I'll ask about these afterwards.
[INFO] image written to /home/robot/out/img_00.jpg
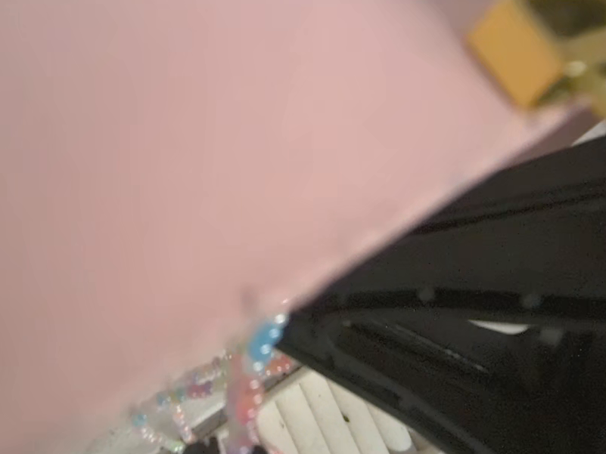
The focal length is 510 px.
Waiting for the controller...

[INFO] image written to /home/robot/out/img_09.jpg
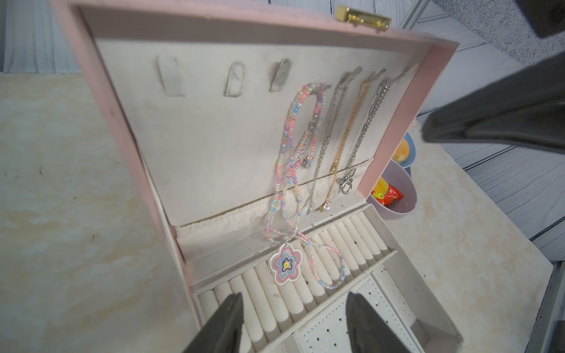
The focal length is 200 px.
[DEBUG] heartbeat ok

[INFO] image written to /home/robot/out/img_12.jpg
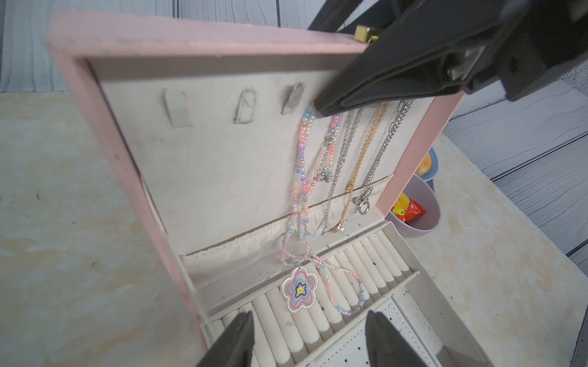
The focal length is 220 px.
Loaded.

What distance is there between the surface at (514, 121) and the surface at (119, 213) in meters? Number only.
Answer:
0.825
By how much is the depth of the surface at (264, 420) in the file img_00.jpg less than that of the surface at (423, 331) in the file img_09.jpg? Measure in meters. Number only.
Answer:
0.033
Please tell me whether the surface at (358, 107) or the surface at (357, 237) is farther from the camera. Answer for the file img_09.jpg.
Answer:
surface at (357, 237)
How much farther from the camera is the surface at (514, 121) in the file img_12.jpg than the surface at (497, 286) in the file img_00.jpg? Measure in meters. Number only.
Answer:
0.445
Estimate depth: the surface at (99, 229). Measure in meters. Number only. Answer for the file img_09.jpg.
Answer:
0.221
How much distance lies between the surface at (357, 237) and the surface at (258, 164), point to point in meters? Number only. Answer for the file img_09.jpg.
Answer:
0.165
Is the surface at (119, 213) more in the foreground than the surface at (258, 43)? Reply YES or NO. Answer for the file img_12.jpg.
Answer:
NO
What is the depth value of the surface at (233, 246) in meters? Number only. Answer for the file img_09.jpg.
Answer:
0.183
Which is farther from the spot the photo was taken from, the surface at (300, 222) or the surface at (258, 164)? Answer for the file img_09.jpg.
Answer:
surface at (300, 222)
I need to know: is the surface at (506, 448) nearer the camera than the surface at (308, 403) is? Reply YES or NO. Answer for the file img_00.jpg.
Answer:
YES
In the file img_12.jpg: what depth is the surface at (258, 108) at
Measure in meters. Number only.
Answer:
0.104
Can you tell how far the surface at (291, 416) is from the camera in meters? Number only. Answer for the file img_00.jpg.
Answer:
0.224
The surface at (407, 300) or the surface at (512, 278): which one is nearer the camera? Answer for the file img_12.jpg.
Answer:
surface at (407, 300)
